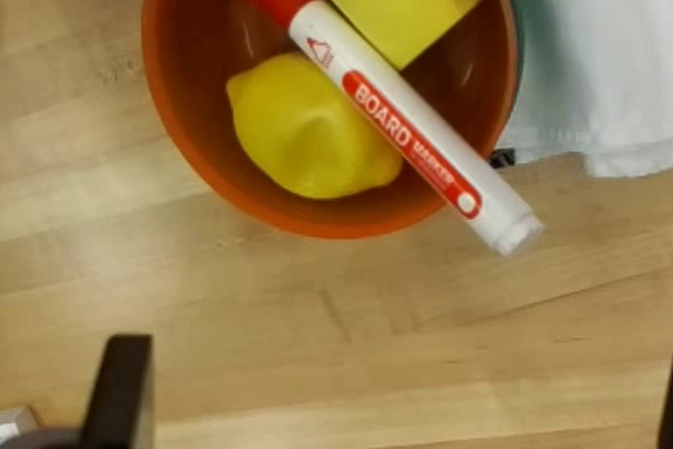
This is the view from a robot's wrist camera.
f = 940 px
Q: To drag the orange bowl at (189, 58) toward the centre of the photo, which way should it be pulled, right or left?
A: Right
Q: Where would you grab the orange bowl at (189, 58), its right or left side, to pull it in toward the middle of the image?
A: Right
